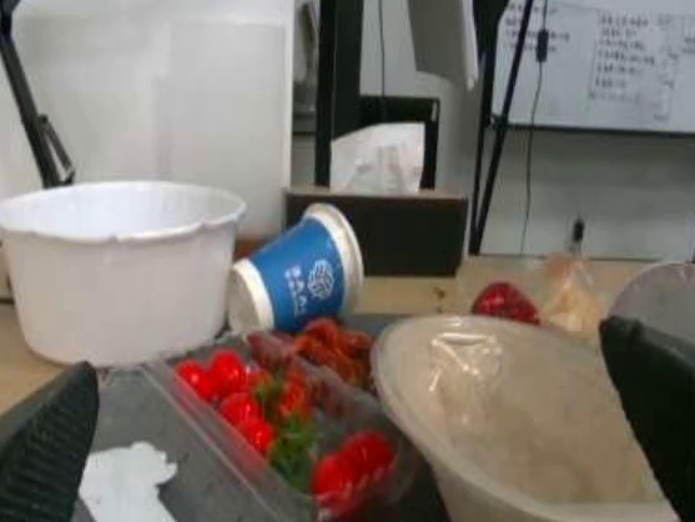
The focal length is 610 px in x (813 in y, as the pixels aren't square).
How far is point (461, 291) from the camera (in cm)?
70.4
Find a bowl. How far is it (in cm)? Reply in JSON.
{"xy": [117, 265], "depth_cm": 45.9}
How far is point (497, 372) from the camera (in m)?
0.389
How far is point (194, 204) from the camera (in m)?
0.633
